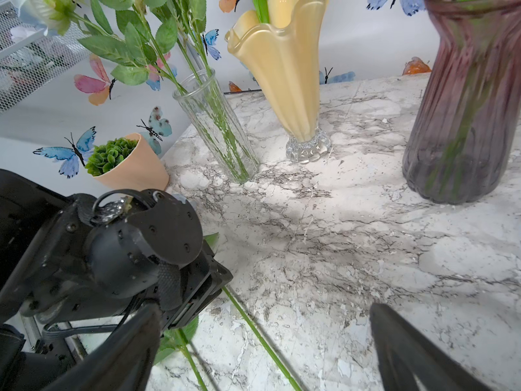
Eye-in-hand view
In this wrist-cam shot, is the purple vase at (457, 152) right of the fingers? yes
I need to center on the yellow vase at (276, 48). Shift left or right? right
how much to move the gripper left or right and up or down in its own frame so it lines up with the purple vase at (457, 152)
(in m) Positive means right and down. [0.211, -0.020]
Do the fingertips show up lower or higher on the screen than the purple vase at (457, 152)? lower
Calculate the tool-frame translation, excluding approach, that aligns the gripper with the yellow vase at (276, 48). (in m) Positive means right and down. [0.018, -0.118]
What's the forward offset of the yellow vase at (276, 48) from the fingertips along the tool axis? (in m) 0.252
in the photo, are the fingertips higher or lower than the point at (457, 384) higher
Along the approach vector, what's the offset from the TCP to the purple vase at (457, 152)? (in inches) 6.7
